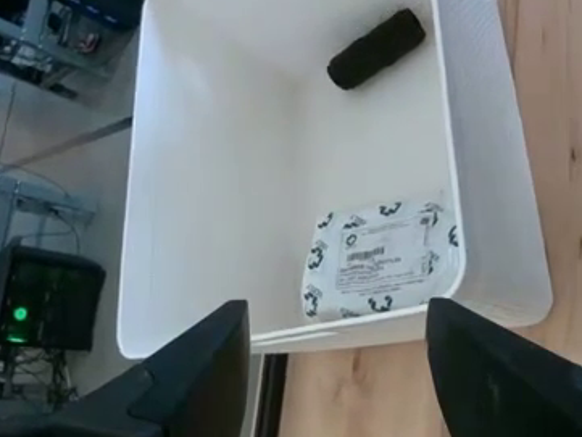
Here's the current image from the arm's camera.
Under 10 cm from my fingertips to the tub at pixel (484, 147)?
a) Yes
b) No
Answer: b) No
